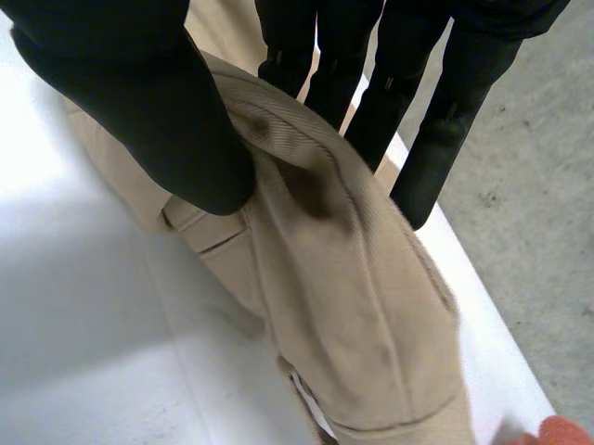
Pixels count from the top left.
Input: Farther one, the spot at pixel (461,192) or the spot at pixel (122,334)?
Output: the spot at pixel (461,192)
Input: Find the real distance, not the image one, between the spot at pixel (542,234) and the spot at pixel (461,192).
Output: 129 millimeters
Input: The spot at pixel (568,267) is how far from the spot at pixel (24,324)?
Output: 635 millimeters
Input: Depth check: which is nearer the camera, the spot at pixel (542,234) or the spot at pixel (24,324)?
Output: the spot at pixel (24,324)
